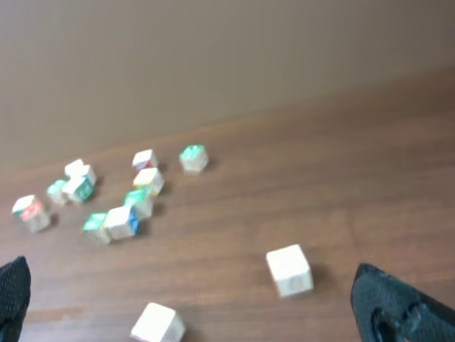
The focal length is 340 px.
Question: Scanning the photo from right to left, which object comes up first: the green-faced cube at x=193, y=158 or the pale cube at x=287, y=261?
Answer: the pale cube

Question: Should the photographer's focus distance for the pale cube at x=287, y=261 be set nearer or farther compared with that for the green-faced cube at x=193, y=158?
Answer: nearer

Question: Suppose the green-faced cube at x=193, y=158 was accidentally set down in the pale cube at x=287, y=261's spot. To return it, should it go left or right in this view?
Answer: left

